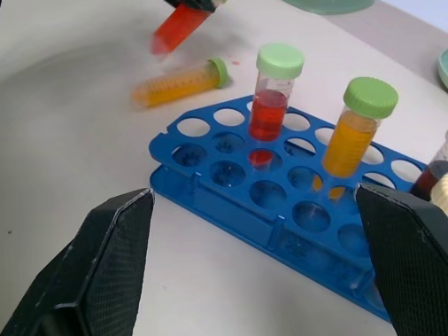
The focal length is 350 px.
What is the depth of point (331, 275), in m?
0.258
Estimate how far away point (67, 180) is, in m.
0.301
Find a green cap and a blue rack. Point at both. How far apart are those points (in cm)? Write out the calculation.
Green cap: pixel (370, 97), depth ≈ 22.8 cm
Blue rack: pixel (272, 202), depth ≈ 26.0 cm
Difference in the image plane ≈ 9.3 cm
Depth difference = 26.0 - 22.8 = 3.2 cm
Distance = √(difference in the image plane² + depth difference²) = √(9.3² + 3.2²) = 9.8 cm
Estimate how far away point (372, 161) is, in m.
0.333
